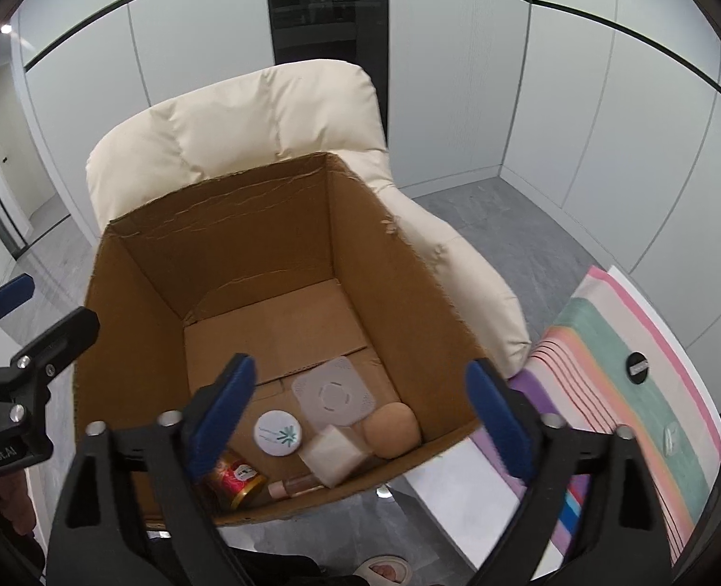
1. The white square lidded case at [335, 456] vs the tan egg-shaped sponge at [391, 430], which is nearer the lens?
I'd say the white square lidded case.
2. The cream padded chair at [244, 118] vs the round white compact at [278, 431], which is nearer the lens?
I'd say the round white compact.
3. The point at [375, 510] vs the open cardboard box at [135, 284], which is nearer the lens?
I'd say the open cardboard box at [135, 284].
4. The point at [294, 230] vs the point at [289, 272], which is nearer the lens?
I'd say the point at [294, 230].
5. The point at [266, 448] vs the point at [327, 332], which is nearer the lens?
I'd say the point at [266, 448].
